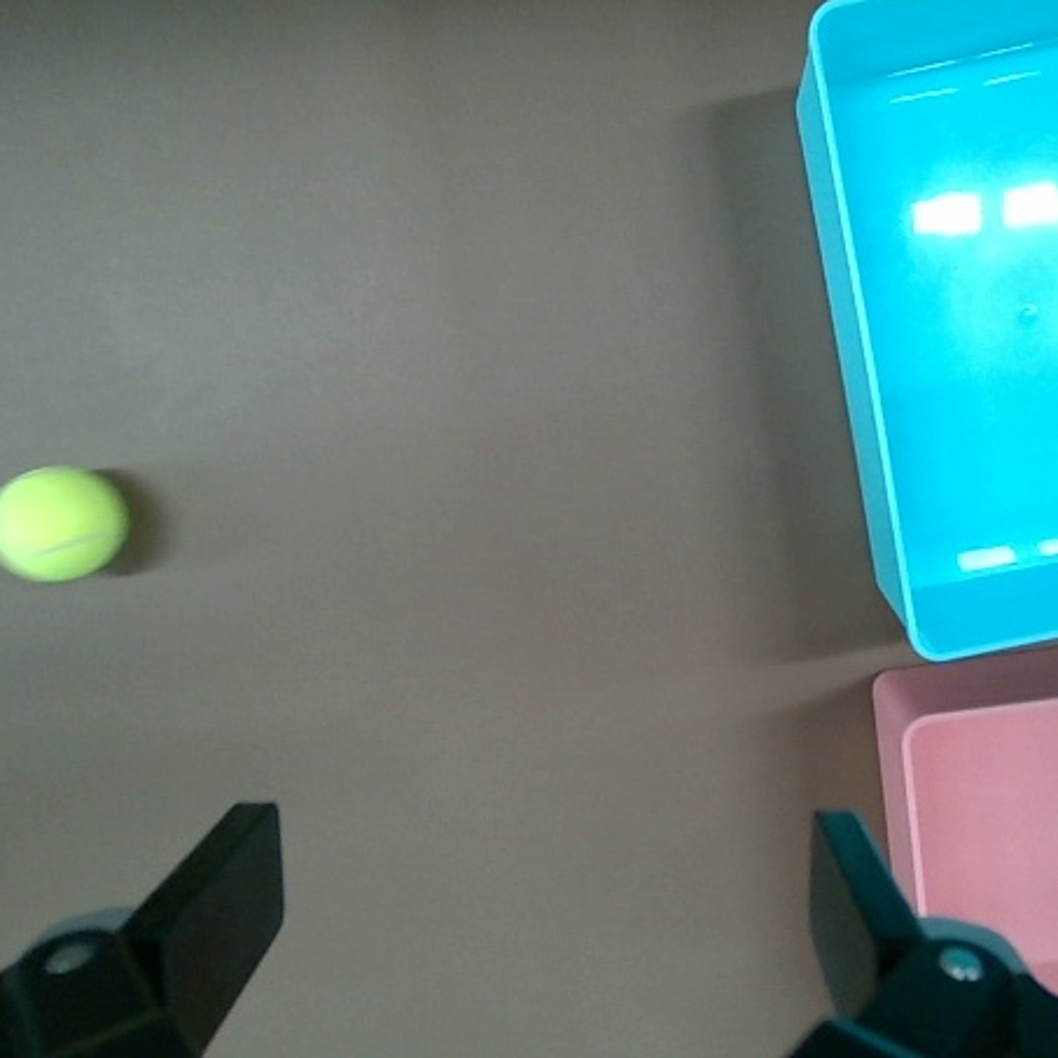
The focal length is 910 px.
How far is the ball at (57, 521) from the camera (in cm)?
52.7
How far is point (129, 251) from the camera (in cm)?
53.4
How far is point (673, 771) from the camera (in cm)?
56.2
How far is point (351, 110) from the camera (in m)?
0.520
